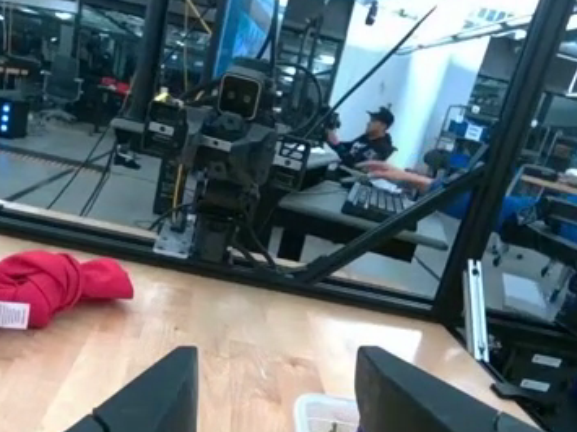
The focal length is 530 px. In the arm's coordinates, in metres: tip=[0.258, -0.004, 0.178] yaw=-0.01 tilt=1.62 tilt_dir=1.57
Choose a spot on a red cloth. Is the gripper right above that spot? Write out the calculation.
Red cloth: at (39, 278)
Where the gripper would land: below the image
Offset right in the image ≈ -0.175 m
Offset up in the image ≈ 0.389 m
Image right, in the arm's axes = (cos(yaw), sin(yaw)) = (cos(-0.01), sin(-0.01)) = (1.000, -0.010)
Image up, in the arm's axes = (-sin(yaw), cos(yaw)) = (0.010, 1.000)
Move = offset right · image right + offset up · image up = -0.175 · (1.000, -0.010) + 0.389 · (0.010, 1.000) = (-0.171, 0.391) m
Goal = tip + move = (0.258, -0.004) + (-0.171, 0.391) = (0.087, 0.387) m
Distance to move = √((-0.171)² + 0.391²) = 0.427 m
Lined up (within 0.02 m)? 0.427 ≥ 0.02, so no
